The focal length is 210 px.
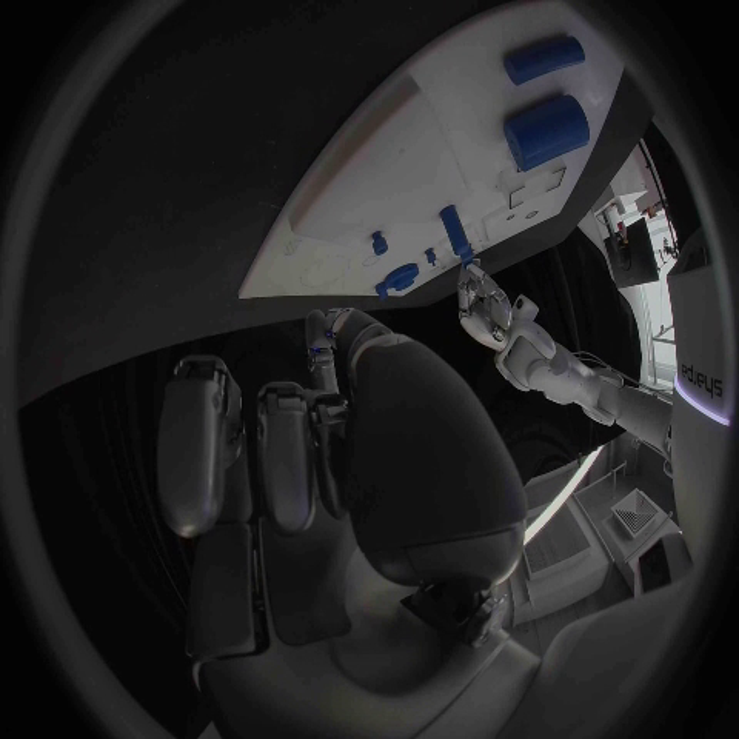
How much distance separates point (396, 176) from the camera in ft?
0.362

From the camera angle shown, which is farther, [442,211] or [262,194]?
[442,211]

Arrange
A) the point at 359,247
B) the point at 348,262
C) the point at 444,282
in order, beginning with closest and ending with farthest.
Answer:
the point at 359,247 → the point at 348,262 → the point at 444,282

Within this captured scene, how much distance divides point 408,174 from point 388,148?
1.13 inches

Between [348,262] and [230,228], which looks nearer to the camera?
[230,228]

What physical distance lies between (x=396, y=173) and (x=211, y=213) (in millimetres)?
120

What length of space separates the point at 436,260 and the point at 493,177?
0.187 meters

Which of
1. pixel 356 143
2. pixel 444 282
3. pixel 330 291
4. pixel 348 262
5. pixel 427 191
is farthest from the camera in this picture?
pixel 444 282

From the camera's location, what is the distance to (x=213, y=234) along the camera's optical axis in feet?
0.370

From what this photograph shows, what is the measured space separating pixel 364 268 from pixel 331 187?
16.7cm

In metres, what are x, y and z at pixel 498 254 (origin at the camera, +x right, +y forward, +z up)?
(0.341, 0.435, 0.234)

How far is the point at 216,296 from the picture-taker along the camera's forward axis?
6.98 inches

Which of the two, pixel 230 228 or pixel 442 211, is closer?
pixel 230 228

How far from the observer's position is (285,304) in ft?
0.903

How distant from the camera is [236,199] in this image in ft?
0.326

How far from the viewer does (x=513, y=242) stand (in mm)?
367

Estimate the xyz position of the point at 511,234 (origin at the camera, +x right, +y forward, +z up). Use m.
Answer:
(0.280, 0.303, 0.205)

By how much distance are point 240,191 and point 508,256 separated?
63.9 cm

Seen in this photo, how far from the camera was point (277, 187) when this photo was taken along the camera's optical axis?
0.108 metres

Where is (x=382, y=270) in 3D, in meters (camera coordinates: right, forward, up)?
(0.027, 0.293, 0.118)

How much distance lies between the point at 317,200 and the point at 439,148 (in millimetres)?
81

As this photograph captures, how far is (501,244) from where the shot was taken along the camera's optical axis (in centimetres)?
36.1

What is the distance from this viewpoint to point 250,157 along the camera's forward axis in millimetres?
80
